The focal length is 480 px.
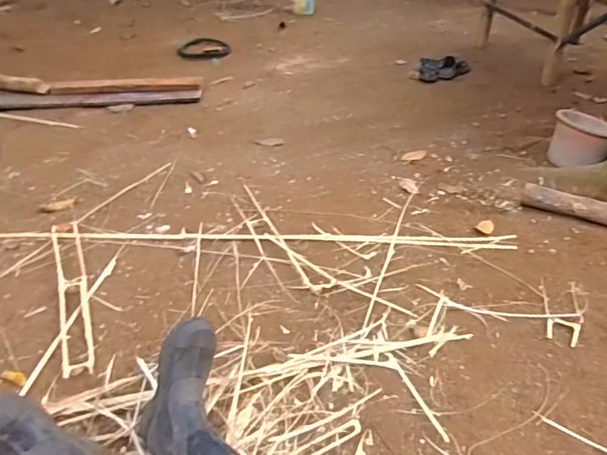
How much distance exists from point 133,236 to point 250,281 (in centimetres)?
44.0

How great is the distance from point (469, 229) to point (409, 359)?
2.061 feet

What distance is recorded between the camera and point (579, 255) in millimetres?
1419

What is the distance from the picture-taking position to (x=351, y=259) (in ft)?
4.572

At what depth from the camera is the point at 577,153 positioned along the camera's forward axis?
184.5 centimetres

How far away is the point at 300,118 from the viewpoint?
88.36 inches

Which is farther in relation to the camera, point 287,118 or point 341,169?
point 287,118

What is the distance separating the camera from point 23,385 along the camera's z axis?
1.068 meters

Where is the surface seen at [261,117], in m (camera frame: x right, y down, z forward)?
(-0.194, -0.510, 2.252)

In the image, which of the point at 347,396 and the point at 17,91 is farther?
the point at 17,91

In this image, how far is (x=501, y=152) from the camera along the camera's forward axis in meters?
1.974

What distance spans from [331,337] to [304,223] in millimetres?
511

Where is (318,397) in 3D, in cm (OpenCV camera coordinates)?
(3.2, 35.6, 101.2)

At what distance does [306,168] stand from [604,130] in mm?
1183

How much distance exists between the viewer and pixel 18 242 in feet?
4.933

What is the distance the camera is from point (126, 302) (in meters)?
1.276

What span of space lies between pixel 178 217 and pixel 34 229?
1.438ft

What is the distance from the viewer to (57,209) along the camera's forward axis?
1.647 m

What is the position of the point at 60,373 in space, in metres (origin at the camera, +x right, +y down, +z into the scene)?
(-0.524, 0.316, 1.077)

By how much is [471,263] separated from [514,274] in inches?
4.71

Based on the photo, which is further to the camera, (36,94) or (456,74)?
(456,74)

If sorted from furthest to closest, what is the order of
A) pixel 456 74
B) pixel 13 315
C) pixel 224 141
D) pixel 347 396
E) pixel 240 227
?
1. pixel 456 74
2. pixel 224 141
3. pixel 240 227
4. pixel 13 315
5. pixel 347 396

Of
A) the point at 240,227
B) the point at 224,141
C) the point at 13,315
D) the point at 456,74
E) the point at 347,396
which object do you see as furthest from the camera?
the point at 456,74
